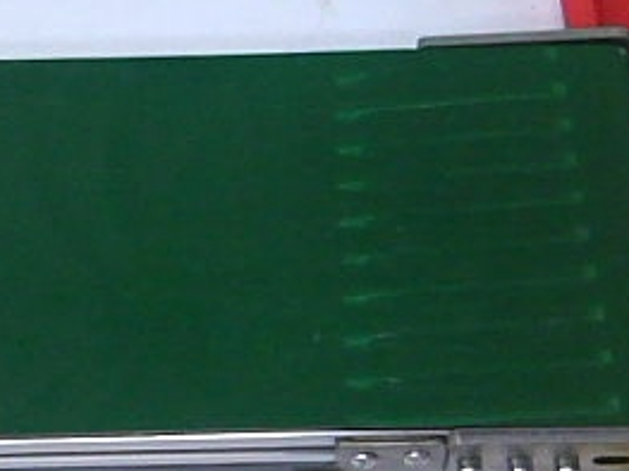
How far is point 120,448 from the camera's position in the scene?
347 mm

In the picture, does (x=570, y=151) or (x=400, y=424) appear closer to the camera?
(x=400, y=424)

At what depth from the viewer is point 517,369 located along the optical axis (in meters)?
0.356

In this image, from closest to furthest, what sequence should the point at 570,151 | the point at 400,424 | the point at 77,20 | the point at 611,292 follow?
the point at 400,424, the point at 611,292, the point at 570,151, the point at 77,20

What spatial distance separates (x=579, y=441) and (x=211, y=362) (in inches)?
4.37

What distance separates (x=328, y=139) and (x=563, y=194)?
0.080 m

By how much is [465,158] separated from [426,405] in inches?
3.59

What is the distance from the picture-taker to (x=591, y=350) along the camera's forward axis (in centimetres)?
35.9

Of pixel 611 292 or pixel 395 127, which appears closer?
pixel 611 292

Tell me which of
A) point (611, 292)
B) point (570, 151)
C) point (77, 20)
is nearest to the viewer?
point (611, 292)

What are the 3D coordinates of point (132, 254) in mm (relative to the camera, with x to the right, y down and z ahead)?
(-59, 6, 380)

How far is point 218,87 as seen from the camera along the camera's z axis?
1.362ft

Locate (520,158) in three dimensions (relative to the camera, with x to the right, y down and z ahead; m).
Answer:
(0.069, -0.026, 0.397)

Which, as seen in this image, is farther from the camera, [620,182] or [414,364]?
[620,182]

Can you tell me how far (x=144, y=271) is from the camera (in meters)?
0.376

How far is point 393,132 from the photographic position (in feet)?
1.323

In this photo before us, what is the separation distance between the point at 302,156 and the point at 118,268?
0.074 meters

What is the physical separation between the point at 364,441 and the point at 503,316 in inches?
2.33

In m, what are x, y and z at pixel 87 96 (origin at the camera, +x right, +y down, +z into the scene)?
(-0.080, -0.049, 0.414)

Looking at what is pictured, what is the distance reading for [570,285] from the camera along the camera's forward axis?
0.371 metres

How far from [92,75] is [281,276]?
108 mm

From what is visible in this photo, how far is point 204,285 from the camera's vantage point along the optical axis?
0.373m

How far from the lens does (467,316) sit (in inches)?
14.39
